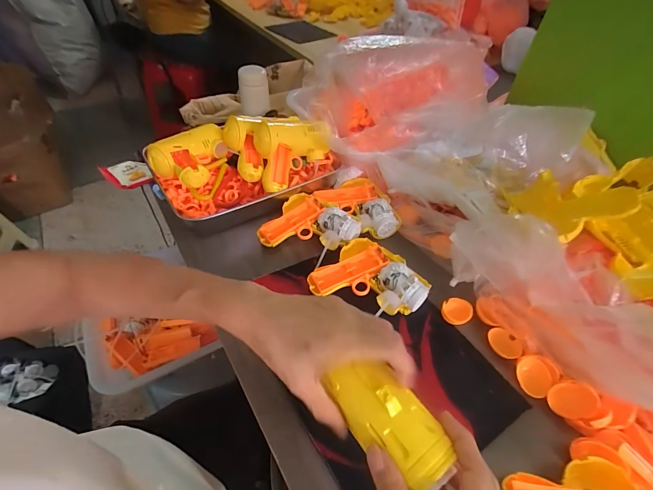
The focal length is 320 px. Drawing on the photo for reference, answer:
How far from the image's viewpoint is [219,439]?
52.1 cm

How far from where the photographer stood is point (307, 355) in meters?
0.244

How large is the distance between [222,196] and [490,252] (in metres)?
0.417

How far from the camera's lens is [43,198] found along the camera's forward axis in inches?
58.58

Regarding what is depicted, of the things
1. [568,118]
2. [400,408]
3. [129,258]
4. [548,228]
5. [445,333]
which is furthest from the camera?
[568,118]

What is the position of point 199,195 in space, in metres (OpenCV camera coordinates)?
(-0.207, -0.080, 0.529)

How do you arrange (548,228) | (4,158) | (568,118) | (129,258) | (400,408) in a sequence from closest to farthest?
(400,408), (129,258), (548,228), (568,118), (4,158)

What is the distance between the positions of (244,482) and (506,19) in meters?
1.611

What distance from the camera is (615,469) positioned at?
1.026 ft

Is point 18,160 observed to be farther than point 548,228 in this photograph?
Yes

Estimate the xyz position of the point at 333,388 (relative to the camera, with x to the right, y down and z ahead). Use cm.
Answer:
(0.5, 11.5, 26.2)

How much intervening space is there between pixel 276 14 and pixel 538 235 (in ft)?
4.707

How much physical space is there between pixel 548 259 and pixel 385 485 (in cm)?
29.7

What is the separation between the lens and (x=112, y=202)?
5.706ft

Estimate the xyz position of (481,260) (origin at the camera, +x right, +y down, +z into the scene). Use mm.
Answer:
(210, 21, 441)

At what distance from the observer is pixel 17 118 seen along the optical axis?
53.37 inches

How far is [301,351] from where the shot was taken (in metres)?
0.246

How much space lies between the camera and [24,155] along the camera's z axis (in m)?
1.397

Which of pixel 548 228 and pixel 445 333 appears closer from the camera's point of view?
pixel 548 228

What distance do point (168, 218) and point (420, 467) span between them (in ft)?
1.609

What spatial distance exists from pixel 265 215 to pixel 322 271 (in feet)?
0.543

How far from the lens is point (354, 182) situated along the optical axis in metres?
0.609

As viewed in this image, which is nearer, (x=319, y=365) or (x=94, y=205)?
(x=319, y=365)
